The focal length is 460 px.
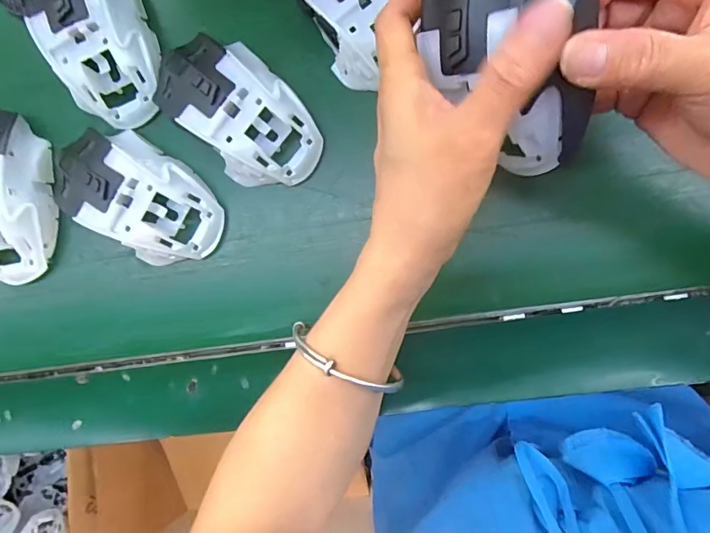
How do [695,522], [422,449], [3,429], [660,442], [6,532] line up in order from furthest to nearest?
[6,532] → [422,449] → [3,429] → [660,442] → [695,522]

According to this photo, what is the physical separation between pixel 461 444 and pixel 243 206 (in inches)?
10.07

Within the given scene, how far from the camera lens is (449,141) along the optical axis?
18.1 centimetres

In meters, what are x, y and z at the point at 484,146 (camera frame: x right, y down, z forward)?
(0.050, -0.046, 0.176)

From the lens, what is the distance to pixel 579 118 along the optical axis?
196 millimetres

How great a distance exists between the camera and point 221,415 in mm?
300

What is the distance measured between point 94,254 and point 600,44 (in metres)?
0.31

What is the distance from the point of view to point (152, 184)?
11.00 inches

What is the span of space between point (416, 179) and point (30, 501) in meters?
0.82

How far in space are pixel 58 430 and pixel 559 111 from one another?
0.36 m

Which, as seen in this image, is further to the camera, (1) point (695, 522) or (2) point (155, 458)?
(2) point (155, 458)

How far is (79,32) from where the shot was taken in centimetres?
28.0

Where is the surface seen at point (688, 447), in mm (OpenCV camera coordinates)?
(172, 93, 236)

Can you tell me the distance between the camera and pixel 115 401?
30.9cm

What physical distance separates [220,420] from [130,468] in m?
0.57

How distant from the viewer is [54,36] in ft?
0.92

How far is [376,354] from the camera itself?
230 mm

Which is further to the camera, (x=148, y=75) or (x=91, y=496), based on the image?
(x=91, y=496)

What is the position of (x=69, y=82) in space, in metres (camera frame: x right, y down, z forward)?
(-0.179, -0.116, 0.288)

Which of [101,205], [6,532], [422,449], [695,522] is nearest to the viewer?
[695,522]

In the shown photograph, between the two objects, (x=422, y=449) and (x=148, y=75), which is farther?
(x=422, y=449)

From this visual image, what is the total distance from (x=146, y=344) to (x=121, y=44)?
7.80 inches

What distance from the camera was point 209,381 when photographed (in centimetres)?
30.3
